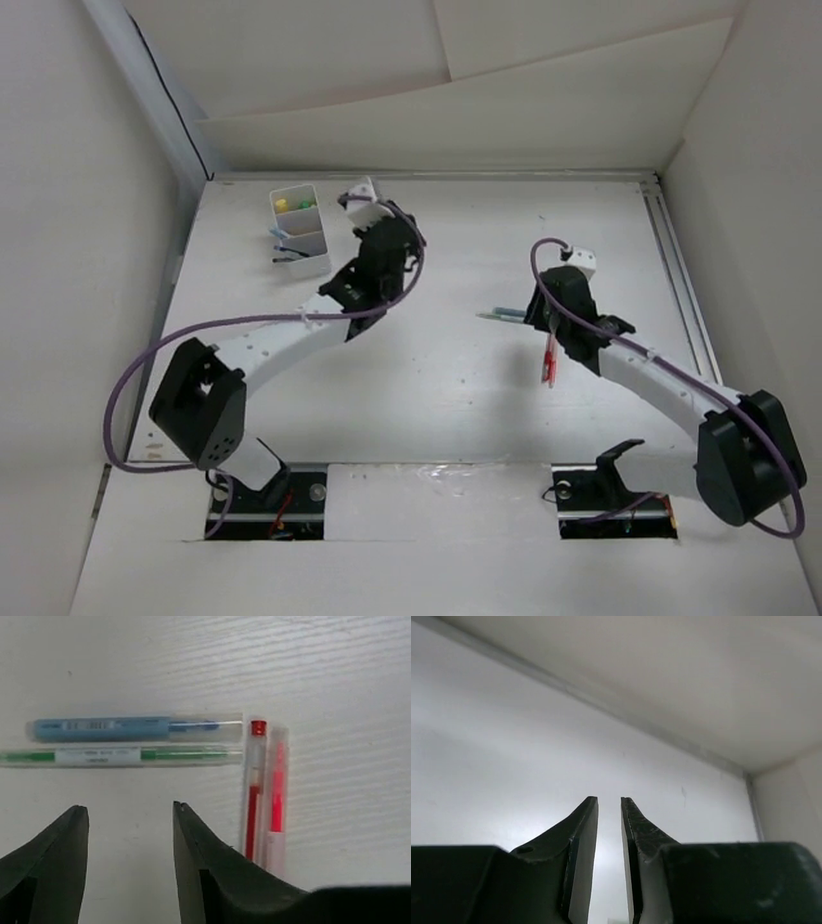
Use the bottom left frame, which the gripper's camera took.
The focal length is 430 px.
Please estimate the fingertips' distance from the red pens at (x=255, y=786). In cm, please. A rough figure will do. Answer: 10 centimetres
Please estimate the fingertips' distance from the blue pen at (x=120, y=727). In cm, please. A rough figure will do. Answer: 9 centimetres
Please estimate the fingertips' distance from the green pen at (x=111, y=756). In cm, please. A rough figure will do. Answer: 8 centimetres
